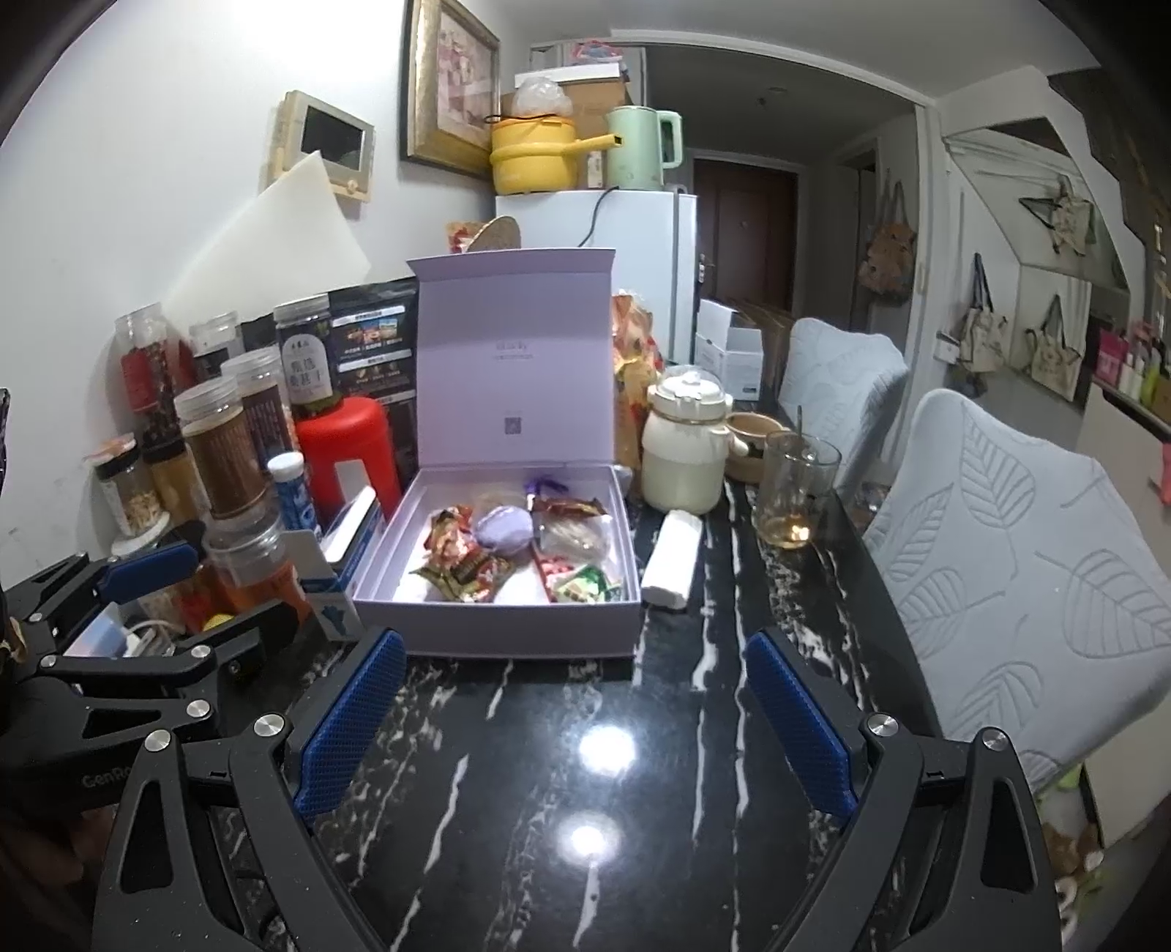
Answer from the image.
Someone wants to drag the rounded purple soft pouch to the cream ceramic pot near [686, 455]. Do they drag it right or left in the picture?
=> right
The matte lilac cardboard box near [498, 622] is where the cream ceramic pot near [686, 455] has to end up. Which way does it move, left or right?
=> left
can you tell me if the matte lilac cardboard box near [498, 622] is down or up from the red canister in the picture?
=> down
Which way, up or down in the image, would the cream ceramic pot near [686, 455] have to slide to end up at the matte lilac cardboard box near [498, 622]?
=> down
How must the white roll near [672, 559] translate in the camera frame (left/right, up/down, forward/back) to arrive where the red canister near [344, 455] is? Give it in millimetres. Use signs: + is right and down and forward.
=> [-307, -98, -33]
